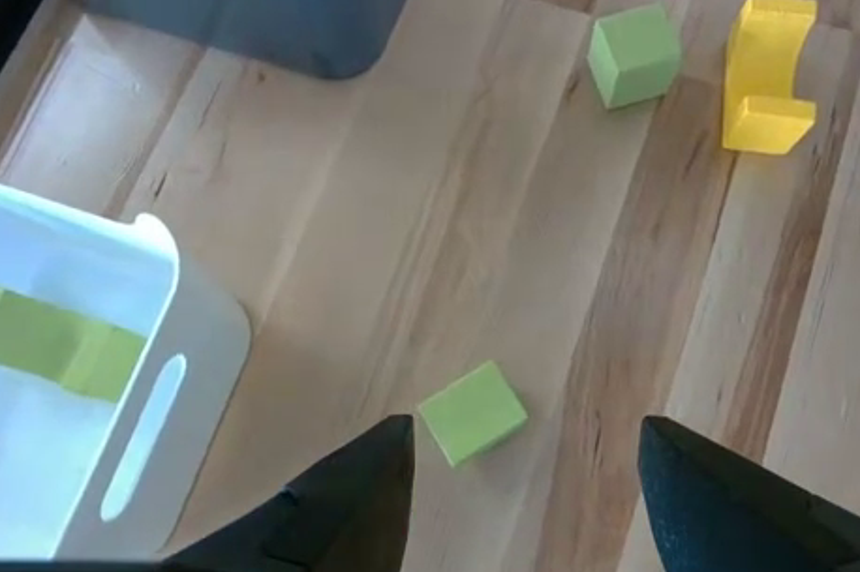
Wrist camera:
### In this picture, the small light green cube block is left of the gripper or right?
From what I can see, left.

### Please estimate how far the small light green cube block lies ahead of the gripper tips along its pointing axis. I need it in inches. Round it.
The small light green cube block is 5 inches ahead.

